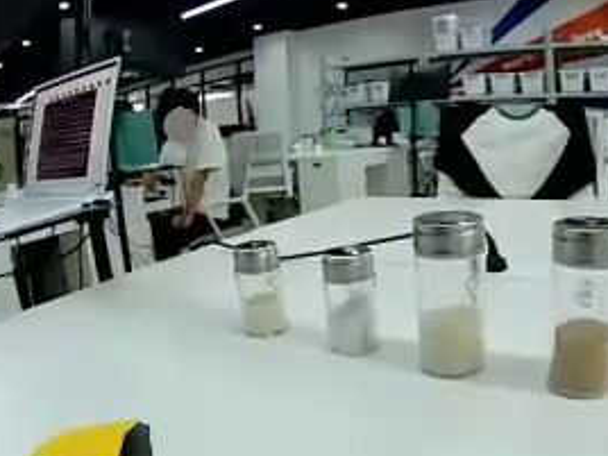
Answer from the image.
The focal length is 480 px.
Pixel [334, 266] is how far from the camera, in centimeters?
Approximately 39.7 centimeters.
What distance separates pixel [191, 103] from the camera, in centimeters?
Approximately 260.2 centimeters.
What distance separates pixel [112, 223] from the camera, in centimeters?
Approximately 208.8 centimeters.
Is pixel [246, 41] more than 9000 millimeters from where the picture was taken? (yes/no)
No.
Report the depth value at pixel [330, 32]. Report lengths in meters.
Approximately 5.906 meters.
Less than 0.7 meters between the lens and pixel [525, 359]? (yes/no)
Yes.
